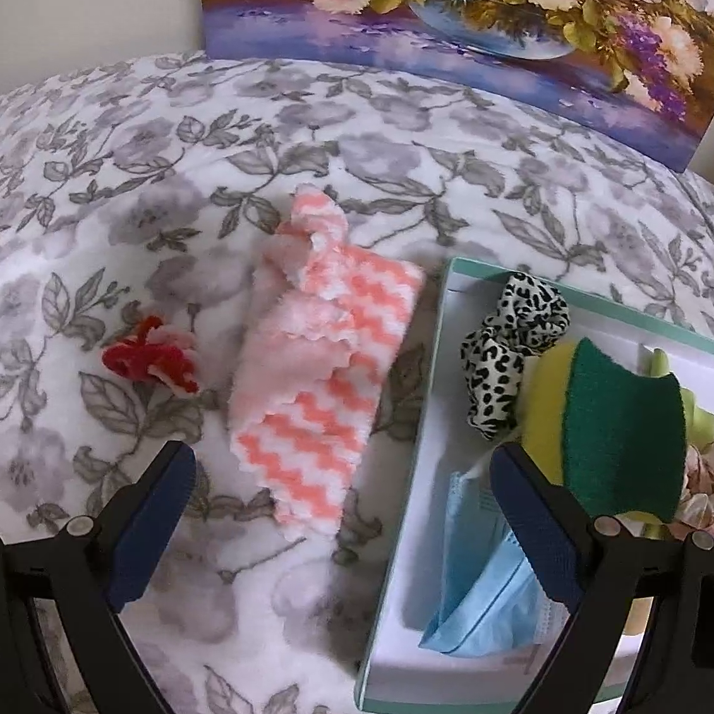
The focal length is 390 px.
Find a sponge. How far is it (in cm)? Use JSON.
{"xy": [624, 424], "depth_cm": 12.4}
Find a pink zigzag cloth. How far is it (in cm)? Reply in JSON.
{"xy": [333, 308], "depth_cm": 17.0}
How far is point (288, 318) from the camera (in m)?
0.17
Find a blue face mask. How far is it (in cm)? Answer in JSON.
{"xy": [491, 596], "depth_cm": 12.5}
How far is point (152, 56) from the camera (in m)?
0.37
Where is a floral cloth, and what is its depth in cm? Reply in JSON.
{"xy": [105, 196], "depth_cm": 25.7}
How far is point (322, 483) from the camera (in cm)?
15.9
